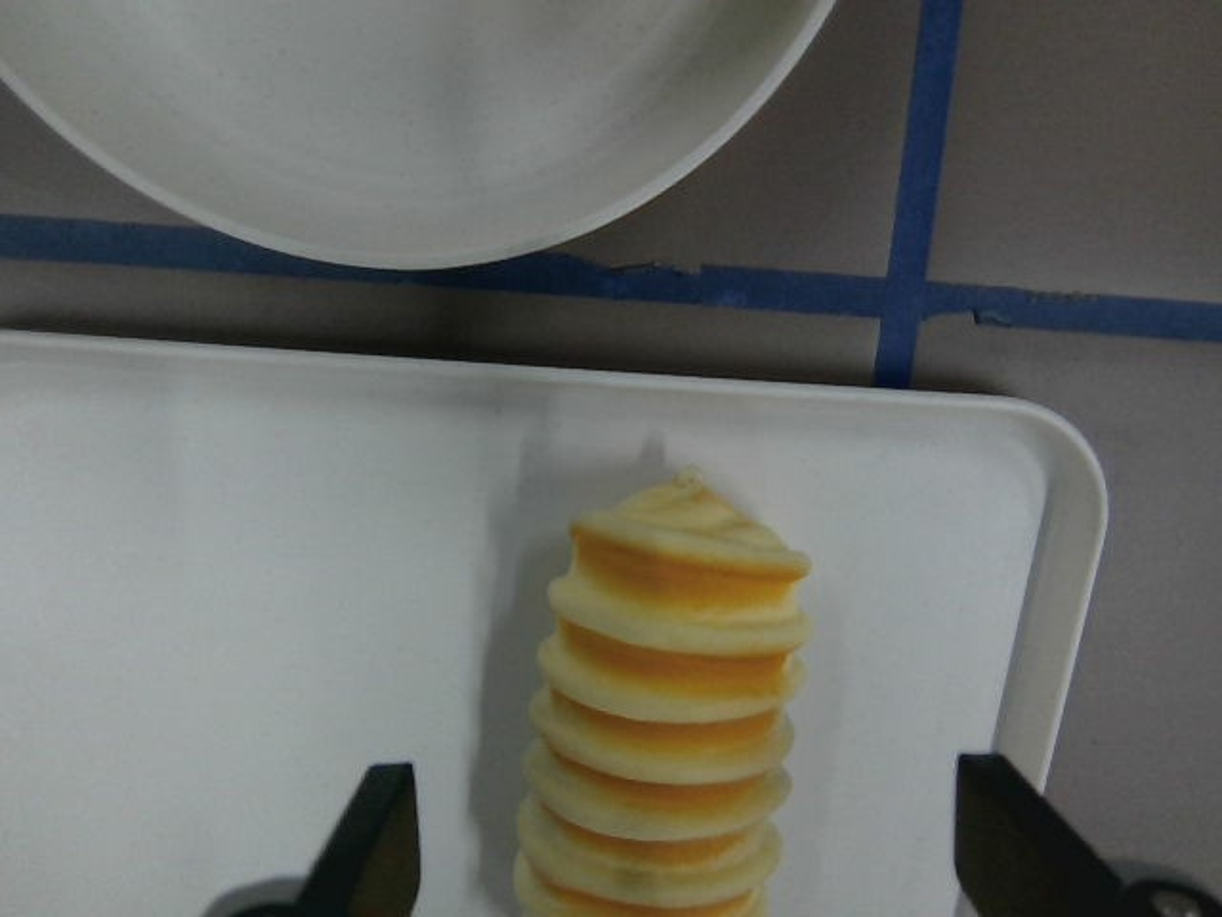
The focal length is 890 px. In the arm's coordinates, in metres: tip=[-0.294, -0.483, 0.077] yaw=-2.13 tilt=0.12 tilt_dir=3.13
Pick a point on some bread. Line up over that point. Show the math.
Bread: pixel (669, 688)
Going straight down, the gripper lands at: (659, 689)
Gap right in the image ≈ 0.002 m
Gap up in the image ≈ 0.000 m
Image right, in the arm's axes = (cos(yaw), sin(yaw)) = (cos(-2.13), sin(-2.13)) = (-0.531, -0.848)
Image up, in the arm's axes = (-sin(yaw), cos(yaw)) = (0.848, -0.531)
Move = gap right * image right + gap up * image up = 0.002 * (-0.531, -0.848) + 0.000 * (0.848, -0.531) = (-0.001, -0.002) m
New position = tip + move = (-0.294, -0.483) + (-0.001, -0.002) = (-0.295, -0.485) m
Length of the move = sqrt((-0.001)^2 + (-0.002)^2) = 0.002 m
Already lined up (within 0.02 m)? 0.002 < 0.02, so yes
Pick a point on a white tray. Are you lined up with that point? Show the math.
White tray: pixel (230, 631)
Going straight down, the gripper lands at: (659, 689)
Gap right in the image ≈ -0.108 m
Gap up in the image ≈ 0.000 m
Image right, in the arm's axes = (cos(yaw), sin(yaw)) = (cos(-2.13), sin(-2.13)) = (-0.531, -0.848)
Image up, in the arm's axes = (-sin(yaw), cos(yaw)) = (0.848, -0.531)
Move = gap right * image right + gap up * image up = -0.108 * (-0.531, -0.848) + 0.000 * (0.848, -0.531) = (0.057, 0.092) m
New position = tip + move = (-0.294, -0.483) + (0.057, 0.092) = (-0.237, -0.391) m
Length of the move = sqrt(0.057^2 + 0.092^2) = 0.108 m
Lined up (within 0.02 m)? 0.108 >= 0.02, so no
